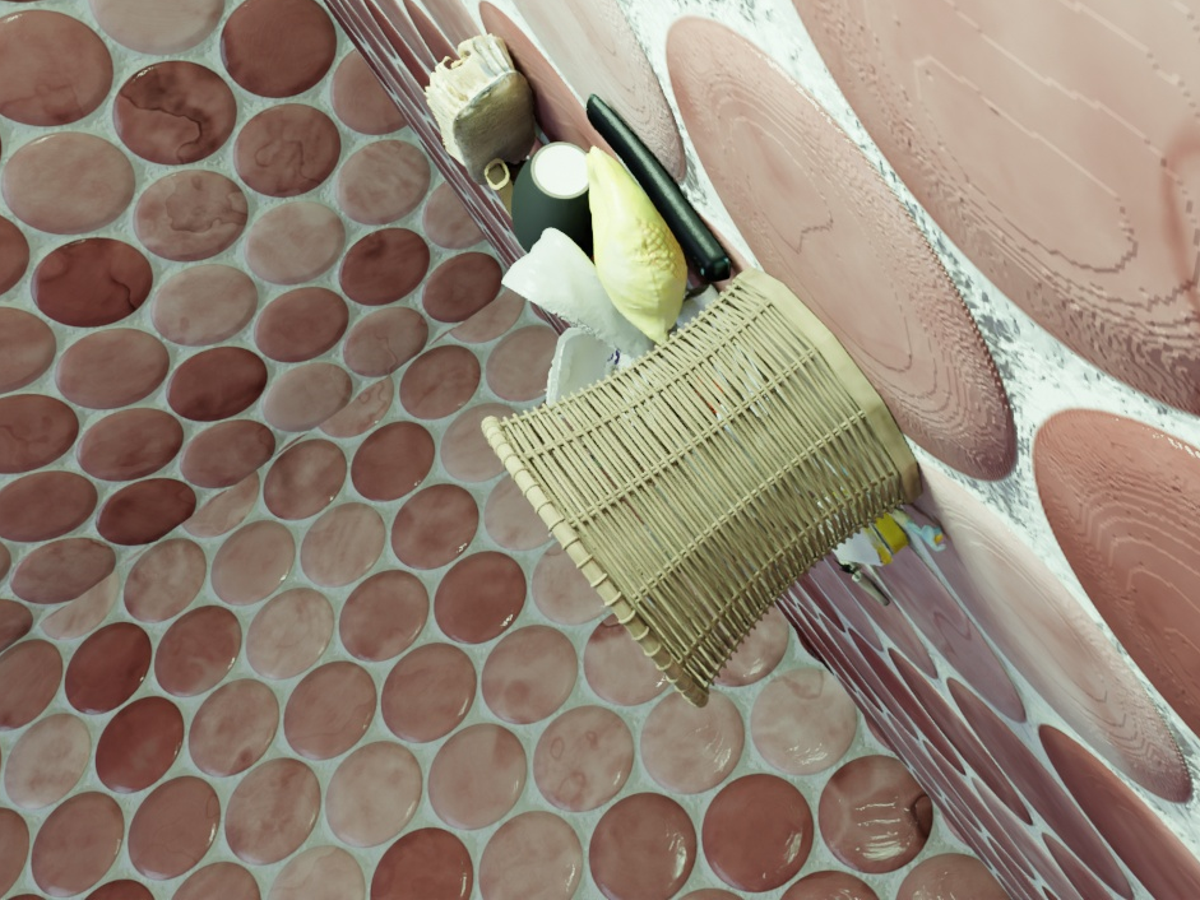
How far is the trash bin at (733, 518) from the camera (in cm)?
123.0
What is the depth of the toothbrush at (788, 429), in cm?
96.9
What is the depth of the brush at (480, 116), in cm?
107.1
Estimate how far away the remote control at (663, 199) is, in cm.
79.1
